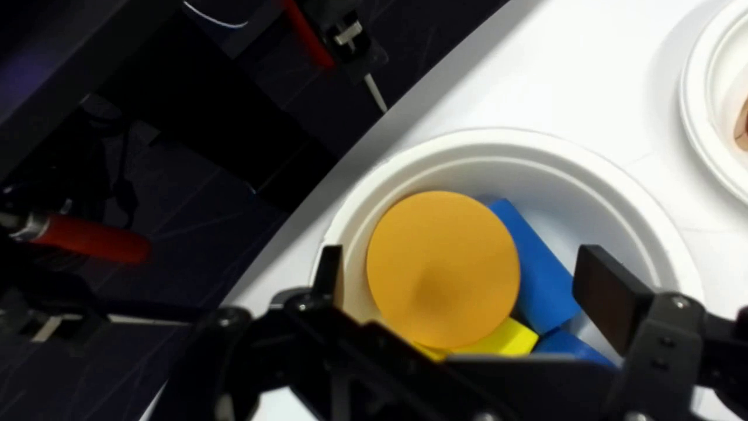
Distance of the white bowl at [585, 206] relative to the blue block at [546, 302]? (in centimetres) 4.6 centimetres.
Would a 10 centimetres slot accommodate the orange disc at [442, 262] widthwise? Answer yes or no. Yes.
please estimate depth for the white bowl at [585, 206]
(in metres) 0.191 metres.
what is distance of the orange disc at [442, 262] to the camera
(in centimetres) 19.6 centimetres.
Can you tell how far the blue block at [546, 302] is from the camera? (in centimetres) 19.6 centimetres.
